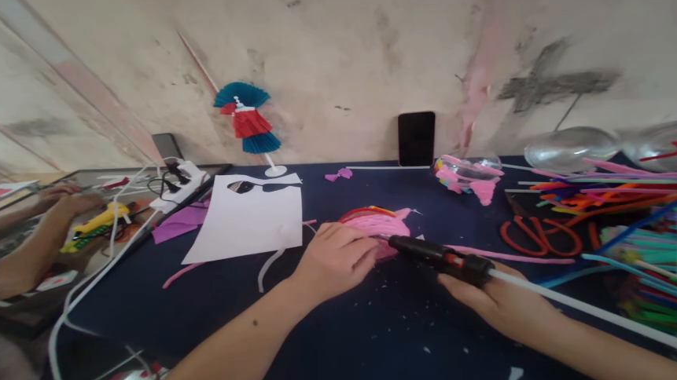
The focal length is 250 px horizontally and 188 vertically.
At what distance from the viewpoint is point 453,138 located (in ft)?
1.806

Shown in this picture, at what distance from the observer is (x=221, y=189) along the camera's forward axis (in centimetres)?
57.8

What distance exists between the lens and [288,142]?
640 millimetres

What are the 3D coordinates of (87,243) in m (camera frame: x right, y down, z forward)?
(-0.570, 0.161, 0.531)

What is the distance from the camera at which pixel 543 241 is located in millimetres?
362

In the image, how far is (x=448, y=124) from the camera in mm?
524

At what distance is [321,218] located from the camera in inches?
18.86

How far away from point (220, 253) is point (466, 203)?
1.478 feet

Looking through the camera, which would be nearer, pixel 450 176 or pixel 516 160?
pixel 450 176

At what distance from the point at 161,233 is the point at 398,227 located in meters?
0.507

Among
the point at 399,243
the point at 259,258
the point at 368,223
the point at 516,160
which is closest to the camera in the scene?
the point at 399,243

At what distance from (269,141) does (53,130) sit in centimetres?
83.7

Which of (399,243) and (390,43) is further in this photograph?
(390,43)

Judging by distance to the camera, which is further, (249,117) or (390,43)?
(249,117)

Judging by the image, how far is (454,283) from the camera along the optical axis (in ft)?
0.770

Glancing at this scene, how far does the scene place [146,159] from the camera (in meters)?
0.820

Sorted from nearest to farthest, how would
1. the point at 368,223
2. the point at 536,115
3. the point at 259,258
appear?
the point at 368,223
the point at 259,258
the point at 536,115

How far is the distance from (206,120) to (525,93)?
2.304ft

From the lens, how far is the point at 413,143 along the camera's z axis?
91.9cm

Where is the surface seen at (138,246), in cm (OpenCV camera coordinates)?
(-42.5, 15.8, 50.4)

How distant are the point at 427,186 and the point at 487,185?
106 mm

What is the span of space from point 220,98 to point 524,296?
627 mm

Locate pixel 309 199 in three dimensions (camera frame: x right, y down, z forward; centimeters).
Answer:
(-6.6, 2.9, 53.7)
